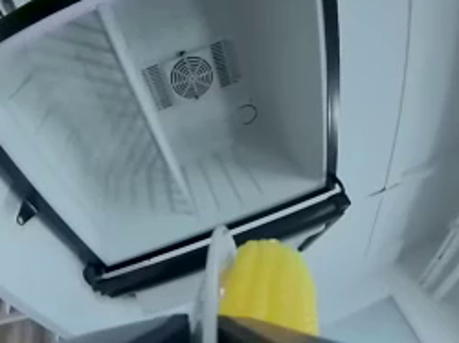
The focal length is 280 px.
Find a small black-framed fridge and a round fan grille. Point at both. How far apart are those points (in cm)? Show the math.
Small black-framed fridge: at (118, 134), depth ≈ 54.5 cm
Round fan grille: at (191, 76), depth ≈ 50.1 cm
Gap across the image ≈ 18.3 cm
Depth gap = 54.5 - 50.1 = 4.4 cm
Straight-line distance = √(gap across the image² + depth gap²) = √(18.3² + 4.4²) = 18.8 cm
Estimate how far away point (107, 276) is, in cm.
46.0
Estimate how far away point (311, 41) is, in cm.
31.9
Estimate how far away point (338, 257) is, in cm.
221.7
